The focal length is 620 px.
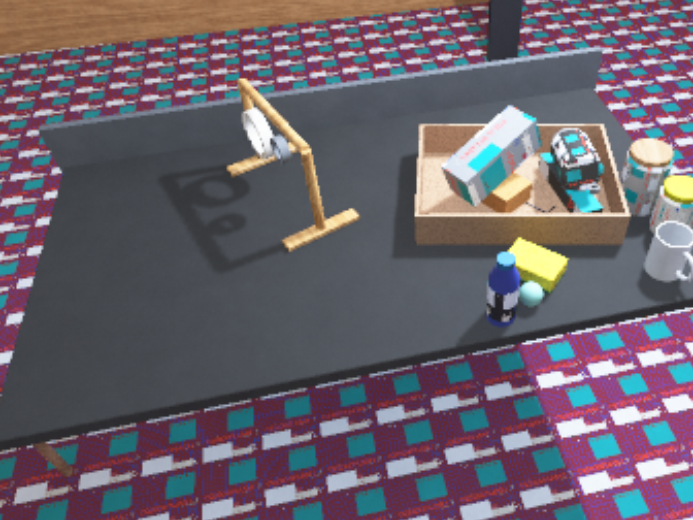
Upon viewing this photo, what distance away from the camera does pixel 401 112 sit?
1.506 meters

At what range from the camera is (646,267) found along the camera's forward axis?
1.081m

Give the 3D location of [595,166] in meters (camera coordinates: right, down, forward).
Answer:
(0.475, -0.181, 1.122)

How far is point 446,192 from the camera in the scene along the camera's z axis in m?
1.295

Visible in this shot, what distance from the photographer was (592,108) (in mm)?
1454

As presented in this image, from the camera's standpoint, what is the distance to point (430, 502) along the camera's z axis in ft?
5.580

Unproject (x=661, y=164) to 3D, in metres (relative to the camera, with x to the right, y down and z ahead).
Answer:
(0.588, -0.181, 1.084)

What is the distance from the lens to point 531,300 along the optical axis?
1038 mm

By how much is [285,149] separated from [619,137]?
768 mm

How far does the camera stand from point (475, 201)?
1.190m

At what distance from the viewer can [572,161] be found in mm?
1123

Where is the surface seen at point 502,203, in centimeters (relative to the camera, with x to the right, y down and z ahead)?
(31.4, -11.5, 120.1)

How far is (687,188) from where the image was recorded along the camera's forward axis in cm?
106.3
